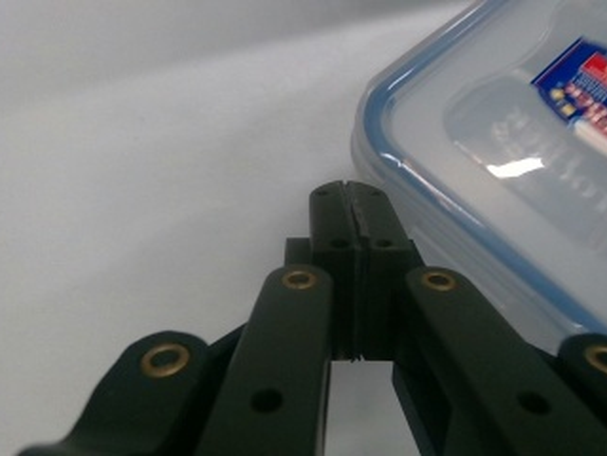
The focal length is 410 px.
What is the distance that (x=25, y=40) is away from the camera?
160 mm

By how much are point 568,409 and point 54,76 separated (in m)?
0.181

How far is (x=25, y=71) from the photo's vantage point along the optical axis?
0.155m

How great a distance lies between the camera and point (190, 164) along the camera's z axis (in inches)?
5.67

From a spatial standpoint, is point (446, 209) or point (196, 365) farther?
point (446, 209)

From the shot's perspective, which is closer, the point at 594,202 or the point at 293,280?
the point at 293,280

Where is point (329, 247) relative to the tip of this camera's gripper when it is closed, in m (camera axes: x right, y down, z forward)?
(-0.008, 0.002, -0.024)

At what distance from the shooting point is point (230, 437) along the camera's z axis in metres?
0.047

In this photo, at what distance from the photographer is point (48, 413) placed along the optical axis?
109 millimetres

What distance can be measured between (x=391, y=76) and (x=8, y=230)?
0.479 ft

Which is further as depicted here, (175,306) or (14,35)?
(14,35)

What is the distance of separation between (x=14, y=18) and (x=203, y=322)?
145mm

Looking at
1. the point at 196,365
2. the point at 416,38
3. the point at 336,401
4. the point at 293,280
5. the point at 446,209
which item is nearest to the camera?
the point at 196,365

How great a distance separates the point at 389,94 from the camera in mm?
164

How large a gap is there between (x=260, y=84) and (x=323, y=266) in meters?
0.100

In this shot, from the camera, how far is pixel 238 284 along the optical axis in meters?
0.127

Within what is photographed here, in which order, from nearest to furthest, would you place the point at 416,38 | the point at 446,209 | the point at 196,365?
the point at 196,365 → the point at 446,209 → the point at 416,38

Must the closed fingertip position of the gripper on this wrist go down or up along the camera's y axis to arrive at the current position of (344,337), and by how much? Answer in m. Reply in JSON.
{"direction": "down", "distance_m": 0.021}

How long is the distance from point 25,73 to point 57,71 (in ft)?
0.036

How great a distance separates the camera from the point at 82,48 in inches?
6.34

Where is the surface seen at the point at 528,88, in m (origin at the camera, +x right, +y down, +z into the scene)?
(0.096, -0.060, 0.172)

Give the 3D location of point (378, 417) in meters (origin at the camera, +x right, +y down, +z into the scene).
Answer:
(0.021, 0.053, 0.115)

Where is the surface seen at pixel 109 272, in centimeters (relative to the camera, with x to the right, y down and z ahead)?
(-5.9, 1.3, 12.6)

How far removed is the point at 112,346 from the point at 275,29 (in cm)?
13.8

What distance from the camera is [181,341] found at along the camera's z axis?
0.065m

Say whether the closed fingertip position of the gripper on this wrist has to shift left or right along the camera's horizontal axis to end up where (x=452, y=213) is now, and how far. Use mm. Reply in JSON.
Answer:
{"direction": "right", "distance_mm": 39}

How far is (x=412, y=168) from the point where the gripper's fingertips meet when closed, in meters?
0.051
